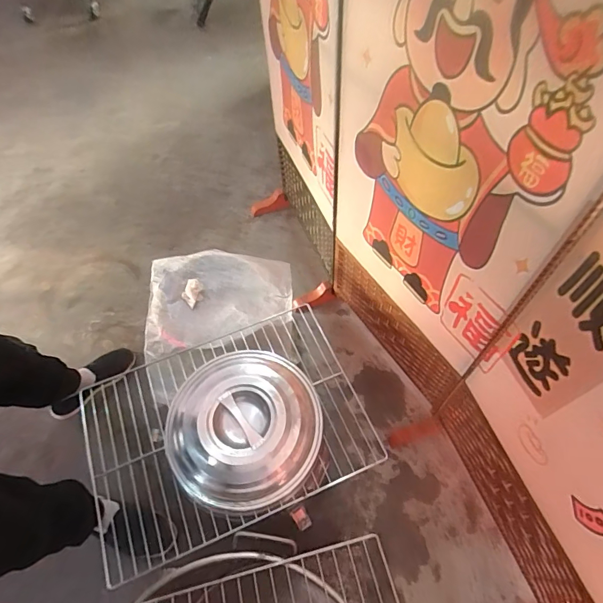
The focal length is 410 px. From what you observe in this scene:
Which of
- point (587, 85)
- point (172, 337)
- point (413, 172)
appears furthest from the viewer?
point (172, 337)

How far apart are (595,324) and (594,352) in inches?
1.63

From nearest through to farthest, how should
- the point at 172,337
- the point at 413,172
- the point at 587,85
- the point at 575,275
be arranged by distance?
the point at 587,85, the point at 575,275, the point at 413,172, the point at 172,337

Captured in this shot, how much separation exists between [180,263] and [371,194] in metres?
0.601

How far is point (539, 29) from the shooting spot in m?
0.409

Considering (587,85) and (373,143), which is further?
(373,143)

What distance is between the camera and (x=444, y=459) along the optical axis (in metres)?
1.112

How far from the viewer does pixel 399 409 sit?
46.45 inches

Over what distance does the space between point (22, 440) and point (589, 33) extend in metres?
1.522

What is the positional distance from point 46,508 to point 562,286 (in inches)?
38.33

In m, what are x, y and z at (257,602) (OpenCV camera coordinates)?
(-0.065, 0.445, 0.606)

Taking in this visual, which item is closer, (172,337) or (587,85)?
(587,85)

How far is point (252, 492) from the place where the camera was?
75.1 centimetres

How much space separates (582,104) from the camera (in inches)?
16.18

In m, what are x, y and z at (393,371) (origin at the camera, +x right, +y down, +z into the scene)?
(0.289, 0.217, 1.279)

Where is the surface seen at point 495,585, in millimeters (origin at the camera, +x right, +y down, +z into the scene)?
(451, 661, 954)

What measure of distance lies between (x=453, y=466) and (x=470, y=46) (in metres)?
0.989

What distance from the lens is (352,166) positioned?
34.06 inches

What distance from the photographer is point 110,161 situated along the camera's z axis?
1843mm

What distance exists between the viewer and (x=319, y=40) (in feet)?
2.527

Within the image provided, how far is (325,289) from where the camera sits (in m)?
1.370

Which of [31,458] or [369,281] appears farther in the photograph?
[31,458]

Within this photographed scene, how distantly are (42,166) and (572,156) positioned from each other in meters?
2.041
